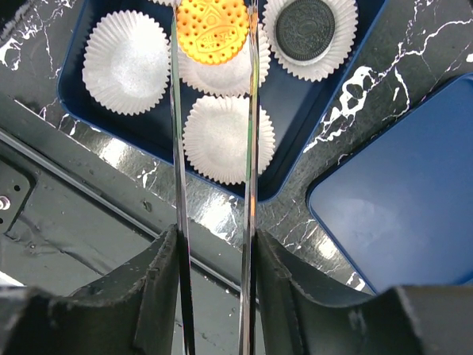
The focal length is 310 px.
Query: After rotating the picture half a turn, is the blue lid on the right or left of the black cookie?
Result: Left
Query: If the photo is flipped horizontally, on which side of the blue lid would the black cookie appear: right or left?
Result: Right
